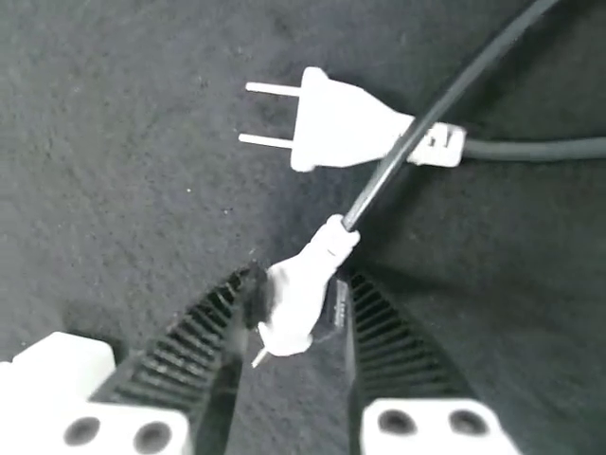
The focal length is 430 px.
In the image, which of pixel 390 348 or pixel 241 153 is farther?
pixel 241 153

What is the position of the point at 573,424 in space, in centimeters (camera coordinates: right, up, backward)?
(6.4, -4.8, -10.5)

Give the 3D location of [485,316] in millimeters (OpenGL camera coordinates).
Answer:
(42, -22, -105)

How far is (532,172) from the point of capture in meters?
0.09

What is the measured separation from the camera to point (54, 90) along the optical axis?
5.19 inches

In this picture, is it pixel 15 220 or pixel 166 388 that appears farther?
pixel 15 220

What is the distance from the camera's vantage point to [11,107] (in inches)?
5.49

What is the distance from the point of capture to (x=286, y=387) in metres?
0.13

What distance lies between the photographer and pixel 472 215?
0.10 m

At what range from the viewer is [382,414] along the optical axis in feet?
0.26

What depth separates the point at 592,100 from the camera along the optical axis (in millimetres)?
87

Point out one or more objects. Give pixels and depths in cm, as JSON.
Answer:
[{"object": "white two-prong plastic plug", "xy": [331, 124], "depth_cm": 9.8}, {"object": "loose plug", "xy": [305, 275], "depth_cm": 11.1}]

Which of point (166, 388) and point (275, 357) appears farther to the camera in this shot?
point (275, 357)

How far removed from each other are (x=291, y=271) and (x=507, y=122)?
0.205 ft

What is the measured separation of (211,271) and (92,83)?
2.58 inches

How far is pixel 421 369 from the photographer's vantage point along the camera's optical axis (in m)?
0.09

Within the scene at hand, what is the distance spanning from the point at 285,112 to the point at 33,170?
0.09 meters

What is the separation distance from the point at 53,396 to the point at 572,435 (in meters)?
0.15
